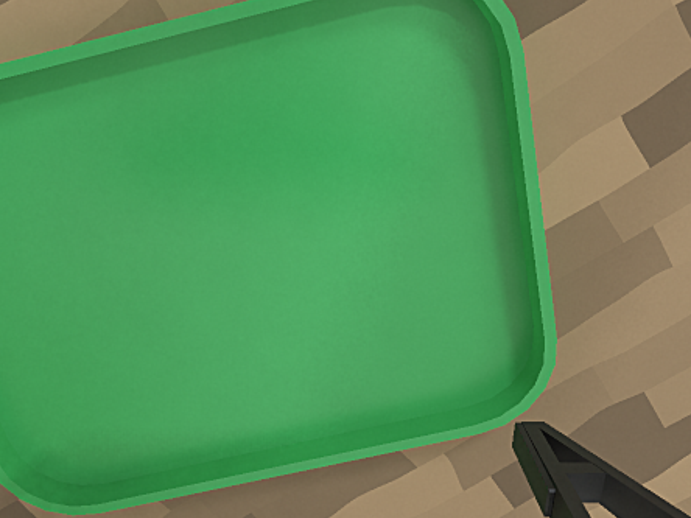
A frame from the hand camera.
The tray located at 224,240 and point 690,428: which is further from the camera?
Point 690,428

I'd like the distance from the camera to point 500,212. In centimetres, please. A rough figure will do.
21 centimetres

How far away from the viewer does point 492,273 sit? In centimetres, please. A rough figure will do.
21 centimetres

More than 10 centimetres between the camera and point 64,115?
Yes

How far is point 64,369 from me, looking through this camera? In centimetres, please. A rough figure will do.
21 centimetres

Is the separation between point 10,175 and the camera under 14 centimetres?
No

